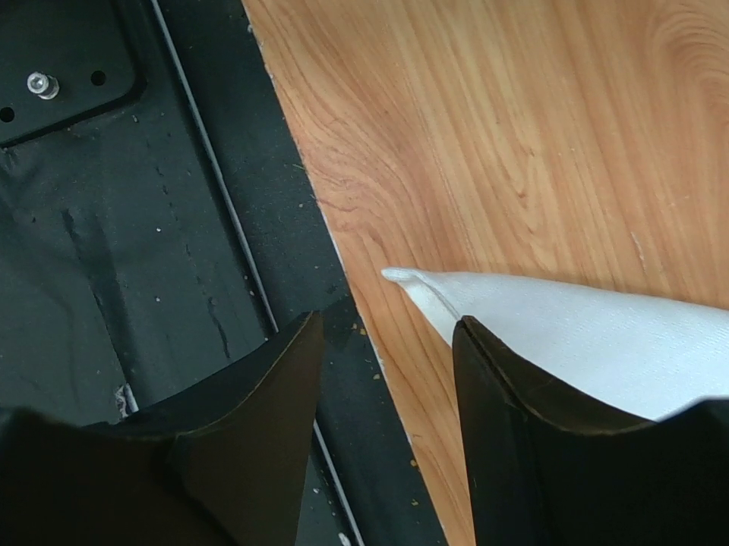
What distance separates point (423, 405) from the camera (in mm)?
205

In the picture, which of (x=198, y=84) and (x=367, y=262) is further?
(x=198, y=84)

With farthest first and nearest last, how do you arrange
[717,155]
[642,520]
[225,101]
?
[225,101]
[717,155]
[642,520]

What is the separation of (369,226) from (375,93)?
0.183 ft

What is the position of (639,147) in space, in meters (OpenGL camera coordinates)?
(0.114, 0.052, -0.197)

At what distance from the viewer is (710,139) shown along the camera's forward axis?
0.194m

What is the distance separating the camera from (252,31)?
0.209 m

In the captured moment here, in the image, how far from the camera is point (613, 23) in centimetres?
19.6

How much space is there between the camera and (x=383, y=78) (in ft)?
0.669

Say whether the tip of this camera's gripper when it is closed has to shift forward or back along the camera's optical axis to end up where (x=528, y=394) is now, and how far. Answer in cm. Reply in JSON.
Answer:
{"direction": "back", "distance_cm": 6.6}

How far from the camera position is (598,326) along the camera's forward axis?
0.652ft

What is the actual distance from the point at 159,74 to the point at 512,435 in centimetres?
20.4

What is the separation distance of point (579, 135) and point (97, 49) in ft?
0.659

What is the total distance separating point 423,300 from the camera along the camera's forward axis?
0.202 m

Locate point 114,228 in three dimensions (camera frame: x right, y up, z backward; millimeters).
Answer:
(-105, 19, -209)

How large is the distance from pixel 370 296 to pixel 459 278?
38mm

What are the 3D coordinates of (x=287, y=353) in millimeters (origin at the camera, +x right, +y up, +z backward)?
(-17, -18, -111)

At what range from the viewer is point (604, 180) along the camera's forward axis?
0.198 m

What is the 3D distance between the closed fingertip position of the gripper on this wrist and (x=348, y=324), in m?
0.073

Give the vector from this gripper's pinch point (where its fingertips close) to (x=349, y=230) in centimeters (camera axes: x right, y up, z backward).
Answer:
(-1.2, 3.5, -5.6)

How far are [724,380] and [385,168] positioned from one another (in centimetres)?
16.7

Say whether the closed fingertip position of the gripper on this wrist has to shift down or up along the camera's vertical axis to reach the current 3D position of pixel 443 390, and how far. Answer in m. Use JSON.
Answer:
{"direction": "down", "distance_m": 0.033}

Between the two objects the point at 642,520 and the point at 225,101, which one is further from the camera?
the point at 225,101

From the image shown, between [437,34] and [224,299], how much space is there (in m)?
0.142

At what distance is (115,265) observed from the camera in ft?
0.688

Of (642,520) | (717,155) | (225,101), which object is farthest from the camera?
(225,101)

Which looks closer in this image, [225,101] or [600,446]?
[600,446]
